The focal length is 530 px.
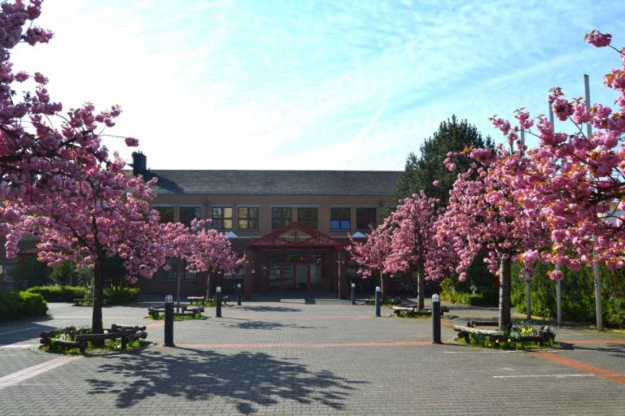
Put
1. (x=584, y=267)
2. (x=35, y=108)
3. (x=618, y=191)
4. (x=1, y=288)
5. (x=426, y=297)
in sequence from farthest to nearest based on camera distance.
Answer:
(x=426, y=297)
(x=1, y=288)
(x=584, y=267)
(x=35, y=108)
(x=618, y=191)

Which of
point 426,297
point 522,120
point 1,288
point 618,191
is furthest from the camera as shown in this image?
point 426,297

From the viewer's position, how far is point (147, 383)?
30.1 ft

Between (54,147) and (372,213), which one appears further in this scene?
(372,213)

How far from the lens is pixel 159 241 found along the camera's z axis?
15.6 metres

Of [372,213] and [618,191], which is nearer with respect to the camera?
[618,191]

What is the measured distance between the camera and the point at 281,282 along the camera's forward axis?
41406mm

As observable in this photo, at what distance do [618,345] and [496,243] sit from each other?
3861 millimetres

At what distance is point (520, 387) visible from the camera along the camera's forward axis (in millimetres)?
8766

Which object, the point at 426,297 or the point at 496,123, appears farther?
the point at 426,297

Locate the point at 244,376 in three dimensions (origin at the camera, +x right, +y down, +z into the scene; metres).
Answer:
(-1.24, 3.07, 9.66)

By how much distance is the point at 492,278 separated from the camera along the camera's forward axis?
29438 mm

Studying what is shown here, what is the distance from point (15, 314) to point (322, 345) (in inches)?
553

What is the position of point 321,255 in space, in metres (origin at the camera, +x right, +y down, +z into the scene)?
(0.73, 3.71, 41.41)

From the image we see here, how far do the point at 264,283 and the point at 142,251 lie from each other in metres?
27.0

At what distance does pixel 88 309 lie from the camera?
2645 cm

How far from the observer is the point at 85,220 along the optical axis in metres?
12.6

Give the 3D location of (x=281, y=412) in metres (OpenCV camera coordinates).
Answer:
(-0.42, 2.82, 7.32)

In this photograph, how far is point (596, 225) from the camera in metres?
6.96

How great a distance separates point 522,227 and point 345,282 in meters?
21.7

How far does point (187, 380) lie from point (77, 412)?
88.9 inches

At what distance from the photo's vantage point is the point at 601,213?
721 cm

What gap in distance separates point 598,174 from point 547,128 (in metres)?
0.95
